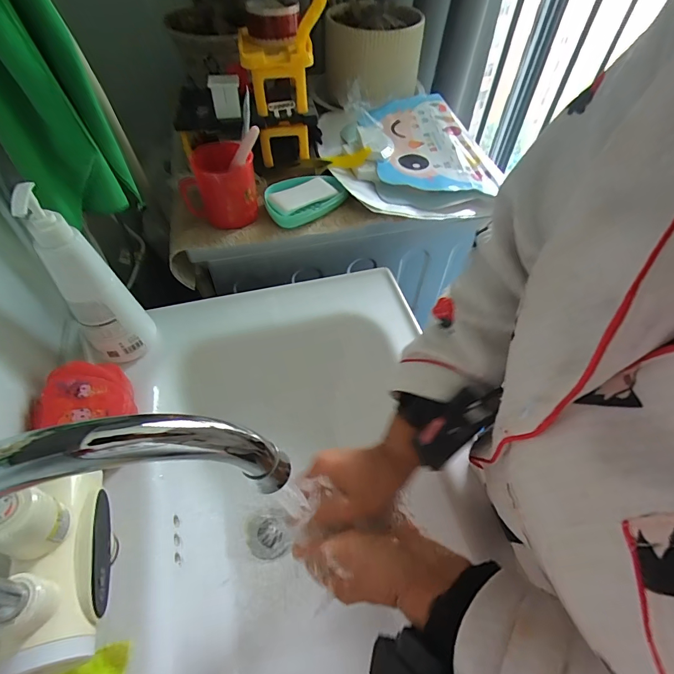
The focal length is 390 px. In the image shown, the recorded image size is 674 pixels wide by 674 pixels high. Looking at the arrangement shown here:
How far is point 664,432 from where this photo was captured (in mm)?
161

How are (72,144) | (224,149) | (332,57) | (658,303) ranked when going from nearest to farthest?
(658,303) < (72,144) < (224,149) < (332,57)

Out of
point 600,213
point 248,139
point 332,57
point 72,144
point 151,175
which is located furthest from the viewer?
point 151,175

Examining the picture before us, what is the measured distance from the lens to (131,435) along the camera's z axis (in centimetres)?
17.1

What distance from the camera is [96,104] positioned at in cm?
43.0

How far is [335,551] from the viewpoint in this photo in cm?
33.1

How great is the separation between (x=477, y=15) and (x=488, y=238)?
0.893 meters

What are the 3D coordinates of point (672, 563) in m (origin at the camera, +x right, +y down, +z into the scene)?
(0.118, 0.080, 0.138)

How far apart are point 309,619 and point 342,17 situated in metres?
1.060

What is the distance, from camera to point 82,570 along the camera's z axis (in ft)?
1.017

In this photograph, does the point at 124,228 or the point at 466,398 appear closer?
the point at 466,398

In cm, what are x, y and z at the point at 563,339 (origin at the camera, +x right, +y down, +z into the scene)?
(12.2, 0.1, 21.2)

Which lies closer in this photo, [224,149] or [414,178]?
[224,149]

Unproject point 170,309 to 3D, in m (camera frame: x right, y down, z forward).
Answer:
(-0.232, -0.039, 0.549)

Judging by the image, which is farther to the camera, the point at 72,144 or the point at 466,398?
the point at 72,144

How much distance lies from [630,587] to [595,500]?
0.032 metres

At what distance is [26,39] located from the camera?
0.343 metres

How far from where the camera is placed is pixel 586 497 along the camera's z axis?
0.582 feet

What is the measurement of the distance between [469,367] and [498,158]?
4.702 feet

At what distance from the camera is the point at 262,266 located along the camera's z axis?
0.636 metres

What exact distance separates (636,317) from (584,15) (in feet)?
5.043

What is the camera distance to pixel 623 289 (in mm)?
187

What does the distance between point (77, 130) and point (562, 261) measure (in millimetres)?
461
